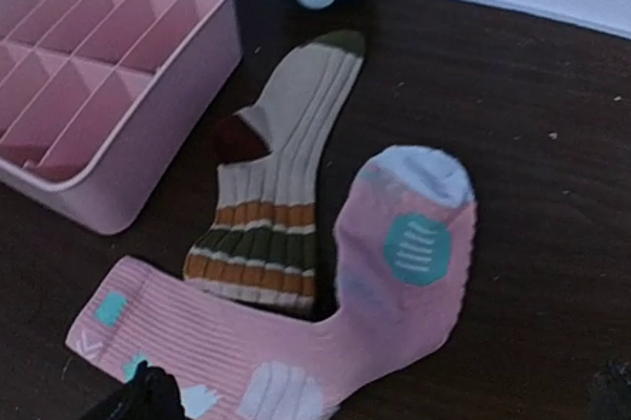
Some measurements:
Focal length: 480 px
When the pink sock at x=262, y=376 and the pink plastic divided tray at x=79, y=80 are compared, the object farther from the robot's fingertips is the pink plastic divided tray.
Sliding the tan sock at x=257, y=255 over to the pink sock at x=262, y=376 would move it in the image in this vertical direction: down.
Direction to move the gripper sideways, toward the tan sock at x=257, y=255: left.
